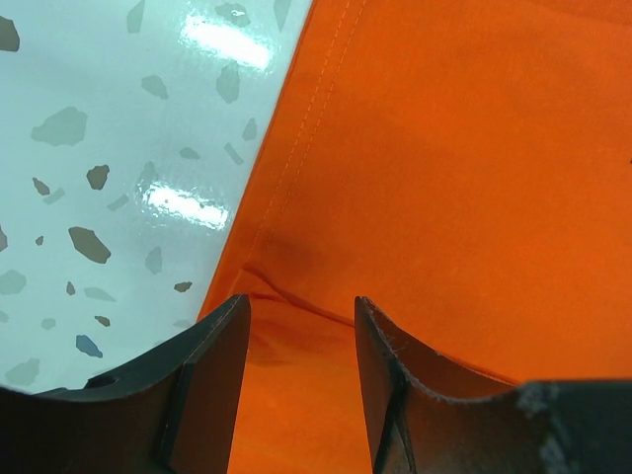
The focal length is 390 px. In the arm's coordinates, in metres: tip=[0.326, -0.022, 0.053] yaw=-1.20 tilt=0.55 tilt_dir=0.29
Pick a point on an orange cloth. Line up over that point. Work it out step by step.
Orange cloth: at (441, 175)
Spot straight below the gripper: (300, 264)
Gap right in the image: about 0.066 m
Gap up in the image: about 0.044 m
Image right, in the arm's axes = (cos(yaw), sin(yaw)) = (cos(-1.20), sin(-1.20)) = (0.362, -0.932)
Image up, in the arm's axes = (-sin(yaw), cos(yaw)) = (0.932, 0.362)
Move = gap right * image right + gap up * image up = 0.066 * (0.362, -0.932) + 0.044 * (0.932, 0.362) = (0.065, -0.046) m
Target = tip + move = (0.326, -0.022) + (0.065, -0.046) = (0.391, -0.068) m
Distance to move = sqrt(0.065^2 + (-0.046)^2) = 0.080 m
Lined up already (within 0.02 m)? 0.080 >= 0.02, so no
